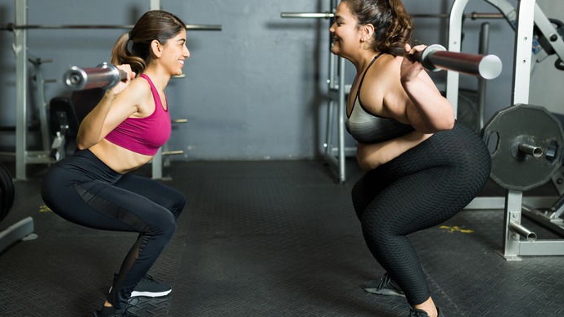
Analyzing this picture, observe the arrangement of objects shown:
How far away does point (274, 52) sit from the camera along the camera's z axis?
195 inches

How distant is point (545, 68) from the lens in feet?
14.7

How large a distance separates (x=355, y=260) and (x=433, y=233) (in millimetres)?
576

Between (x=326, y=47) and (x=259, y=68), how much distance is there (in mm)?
548

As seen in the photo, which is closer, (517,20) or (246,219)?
(517,20)

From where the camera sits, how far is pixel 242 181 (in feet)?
14.2

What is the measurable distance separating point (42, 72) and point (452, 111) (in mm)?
3864

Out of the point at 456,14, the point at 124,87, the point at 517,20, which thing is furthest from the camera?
the point at 456,14

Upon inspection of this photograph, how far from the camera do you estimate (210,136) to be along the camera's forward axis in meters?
5.02

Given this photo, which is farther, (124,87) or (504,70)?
(504,70)

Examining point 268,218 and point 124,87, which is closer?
point 124,87

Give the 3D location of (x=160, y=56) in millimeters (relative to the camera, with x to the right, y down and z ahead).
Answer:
(-395, -331, 2035)

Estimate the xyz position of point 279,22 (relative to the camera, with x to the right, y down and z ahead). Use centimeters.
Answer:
(-2, -107, 491)

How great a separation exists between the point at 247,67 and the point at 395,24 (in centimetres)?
303

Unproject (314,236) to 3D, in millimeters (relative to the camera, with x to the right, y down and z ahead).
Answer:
(162, 384, 3109)

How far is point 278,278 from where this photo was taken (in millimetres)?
2547

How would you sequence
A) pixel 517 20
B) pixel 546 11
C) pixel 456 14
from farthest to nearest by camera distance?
pixel 546 11
pixel 456 14
pixel 517 20

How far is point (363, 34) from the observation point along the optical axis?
2043 millimetres

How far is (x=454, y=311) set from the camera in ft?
7.29

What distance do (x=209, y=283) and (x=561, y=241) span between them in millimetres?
1562

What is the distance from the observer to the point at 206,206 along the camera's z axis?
3651 millimetres

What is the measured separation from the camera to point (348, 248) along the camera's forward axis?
2.92 meters

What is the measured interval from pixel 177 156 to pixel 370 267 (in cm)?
266
